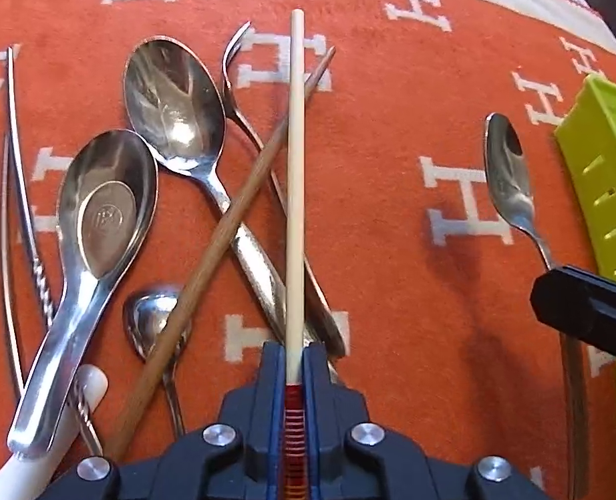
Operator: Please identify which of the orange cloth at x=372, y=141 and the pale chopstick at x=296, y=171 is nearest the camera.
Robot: The pale chopstick is nearer the lens.
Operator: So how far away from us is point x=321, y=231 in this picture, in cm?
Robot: Somewhere near 17.2 centimetres.
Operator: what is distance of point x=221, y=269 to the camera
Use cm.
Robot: Maybe 15.8 centimetres.
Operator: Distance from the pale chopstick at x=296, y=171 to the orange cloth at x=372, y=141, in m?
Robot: Just about 0.068 metres.
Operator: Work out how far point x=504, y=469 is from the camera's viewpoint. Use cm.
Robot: Looks like 6.5 centimetres.
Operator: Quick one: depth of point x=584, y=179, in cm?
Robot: I'd estimate 20.9 centimetres.
